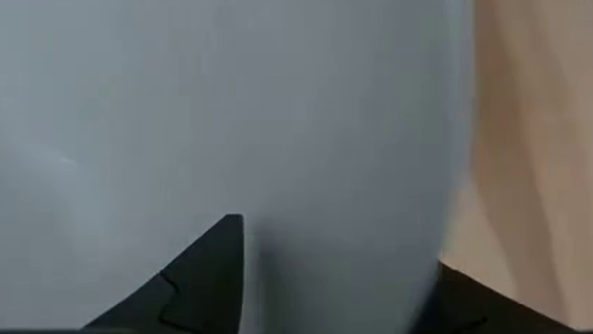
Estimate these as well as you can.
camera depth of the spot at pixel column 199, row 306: 6.3 cm.
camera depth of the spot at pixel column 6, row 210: 14.8 cm.
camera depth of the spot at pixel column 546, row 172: 14.1 cm.
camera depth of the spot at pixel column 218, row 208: 13.3 cm.
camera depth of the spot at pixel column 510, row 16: 12.7 cm.
